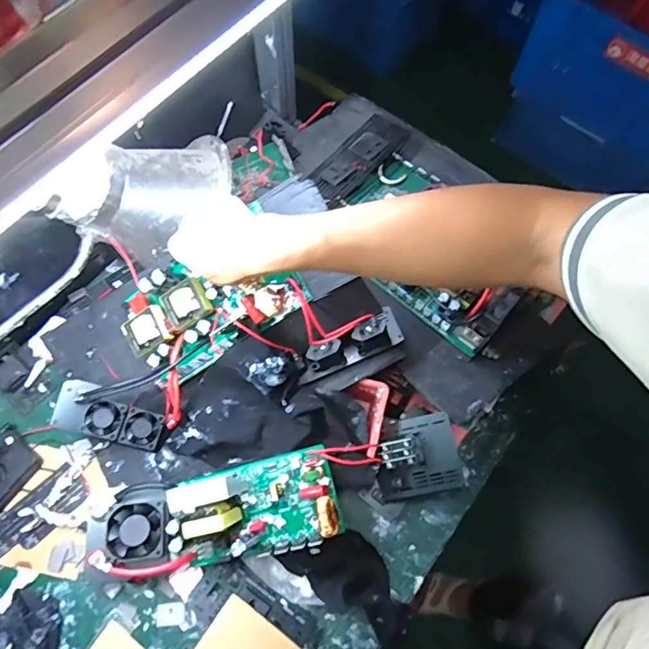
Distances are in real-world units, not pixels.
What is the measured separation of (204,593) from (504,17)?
2.803m

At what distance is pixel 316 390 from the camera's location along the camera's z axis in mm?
550

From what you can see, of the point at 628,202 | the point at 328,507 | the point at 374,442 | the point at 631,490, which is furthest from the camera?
the point at 631,490

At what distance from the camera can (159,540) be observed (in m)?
0.520

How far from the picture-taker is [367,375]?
565 mm

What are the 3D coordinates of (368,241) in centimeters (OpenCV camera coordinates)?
(3.5, -6.5, 36.6)

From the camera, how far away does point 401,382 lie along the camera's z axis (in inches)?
23.69

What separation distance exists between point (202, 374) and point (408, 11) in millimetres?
1752

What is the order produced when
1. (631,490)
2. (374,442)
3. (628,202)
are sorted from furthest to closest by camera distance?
(631,490)
(374,442)
(628,202)

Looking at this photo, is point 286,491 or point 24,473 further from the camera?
point 24,473

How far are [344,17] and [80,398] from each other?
77.39 inches

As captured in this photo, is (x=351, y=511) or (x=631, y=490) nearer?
(x=351, y=511)

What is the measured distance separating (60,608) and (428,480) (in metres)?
0.444

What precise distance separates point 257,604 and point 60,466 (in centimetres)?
29.9

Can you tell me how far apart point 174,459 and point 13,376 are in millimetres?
253

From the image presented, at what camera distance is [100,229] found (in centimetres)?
55.7

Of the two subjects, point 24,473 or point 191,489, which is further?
point 24,473

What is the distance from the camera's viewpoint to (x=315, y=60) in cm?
213.8

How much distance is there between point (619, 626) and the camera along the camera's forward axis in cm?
43.9

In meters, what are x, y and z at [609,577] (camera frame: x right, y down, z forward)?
(0.484, 0.431, 0.792)

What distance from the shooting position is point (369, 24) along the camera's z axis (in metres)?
1.884

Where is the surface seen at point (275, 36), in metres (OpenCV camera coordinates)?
(-0.068, -0.401, 0.650)

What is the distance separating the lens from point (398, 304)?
616mm
